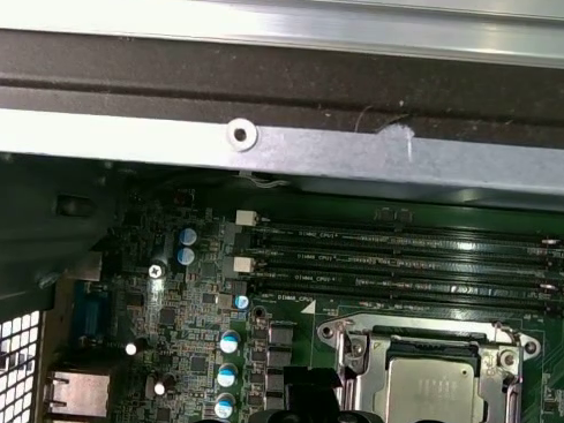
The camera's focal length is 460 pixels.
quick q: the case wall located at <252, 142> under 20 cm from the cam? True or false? True.
